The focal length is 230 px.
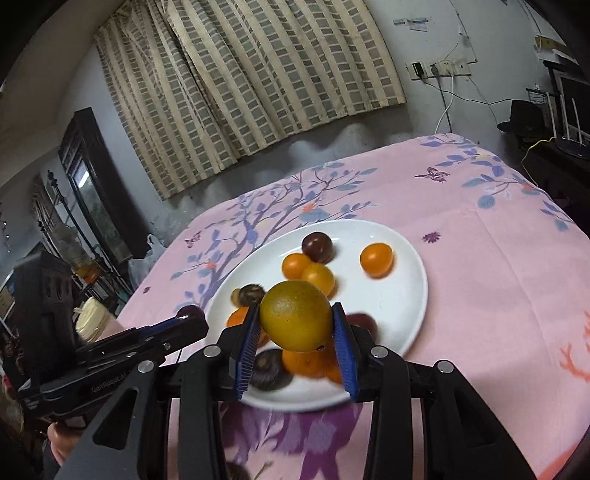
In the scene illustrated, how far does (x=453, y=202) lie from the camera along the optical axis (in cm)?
27.8

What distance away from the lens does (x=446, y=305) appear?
0.177 meters

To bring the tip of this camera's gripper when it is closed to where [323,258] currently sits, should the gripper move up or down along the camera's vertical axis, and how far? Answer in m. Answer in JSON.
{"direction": "up", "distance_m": 0.028}

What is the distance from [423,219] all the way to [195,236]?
1.845ft

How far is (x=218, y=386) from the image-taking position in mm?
63

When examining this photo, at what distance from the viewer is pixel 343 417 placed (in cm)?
14.5

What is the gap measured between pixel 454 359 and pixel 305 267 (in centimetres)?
19.0

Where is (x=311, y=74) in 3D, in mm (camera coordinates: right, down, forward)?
(65, -747, 747)

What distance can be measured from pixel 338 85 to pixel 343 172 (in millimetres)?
469

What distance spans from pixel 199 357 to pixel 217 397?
17 mm

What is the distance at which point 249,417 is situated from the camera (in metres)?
0.171

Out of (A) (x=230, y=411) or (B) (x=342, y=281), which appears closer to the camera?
(A) (x=230, y=411)

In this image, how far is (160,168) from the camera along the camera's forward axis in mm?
1127

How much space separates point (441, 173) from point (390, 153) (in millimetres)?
186

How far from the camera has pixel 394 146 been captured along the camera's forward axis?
0.522m

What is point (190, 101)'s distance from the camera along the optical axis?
78.3cm

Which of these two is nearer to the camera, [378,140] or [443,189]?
[443,189]

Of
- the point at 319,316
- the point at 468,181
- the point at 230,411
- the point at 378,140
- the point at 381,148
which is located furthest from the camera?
the point at 378,140

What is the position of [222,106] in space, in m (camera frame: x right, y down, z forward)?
(-0.310, -0.602, 0.772)

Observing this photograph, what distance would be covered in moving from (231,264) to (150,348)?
297mm

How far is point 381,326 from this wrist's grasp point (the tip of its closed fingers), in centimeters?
10.6

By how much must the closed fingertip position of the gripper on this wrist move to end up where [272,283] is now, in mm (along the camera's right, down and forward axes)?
(-34, 7, 181)

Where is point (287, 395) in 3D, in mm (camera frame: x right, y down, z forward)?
(-8, 123, 167)

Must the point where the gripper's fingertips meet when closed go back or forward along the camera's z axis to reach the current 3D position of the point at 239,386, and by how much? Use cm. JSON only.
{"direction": "back", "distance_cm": 6.3}

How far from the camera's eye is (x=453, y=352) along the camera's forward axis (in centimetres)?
14.2

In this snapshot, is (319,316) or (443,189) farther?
(443,189)

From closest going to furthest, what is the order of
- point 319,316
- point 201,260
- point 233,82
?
point 319,316 → point 201,260 → point 233,82
